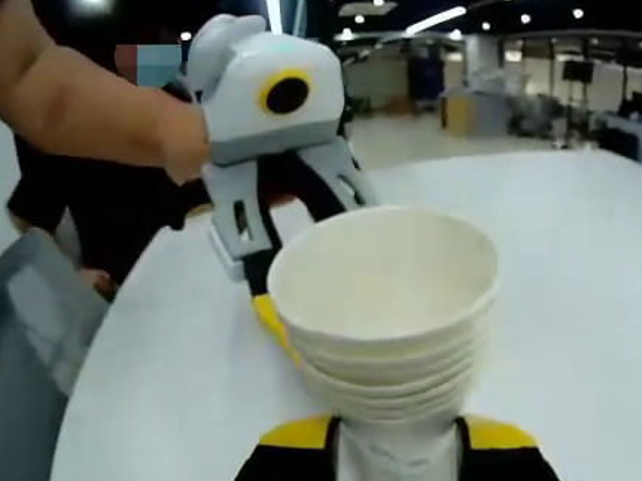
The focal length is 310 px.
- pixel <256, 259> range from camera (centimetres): 16.1
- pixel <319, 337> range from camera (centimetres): 7.4
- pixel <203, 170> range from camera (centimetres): 17.4
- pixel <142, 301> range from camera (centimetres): 34.0
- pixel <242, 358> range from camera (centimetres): 22.5
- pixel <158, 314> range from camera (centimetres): 30.5
